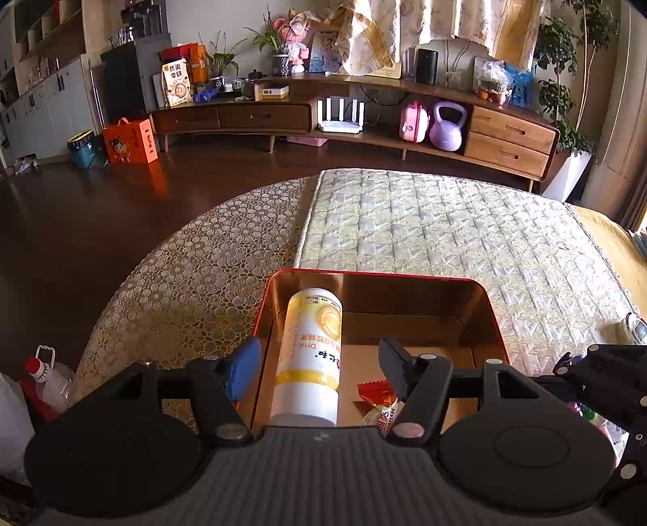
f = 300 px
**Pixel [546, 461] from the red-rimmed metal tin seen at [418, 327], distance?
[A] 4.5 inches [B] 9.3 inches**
[B] 9.3 inches

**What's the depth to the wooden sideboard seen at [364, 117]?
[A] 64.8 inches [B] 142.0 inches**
[A] 64.8 inches

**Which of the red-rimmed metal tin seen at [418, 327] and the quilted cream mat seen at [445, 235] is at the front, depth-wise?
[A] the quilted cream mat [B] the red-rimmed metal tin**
[B] the red-rimmed metal tin

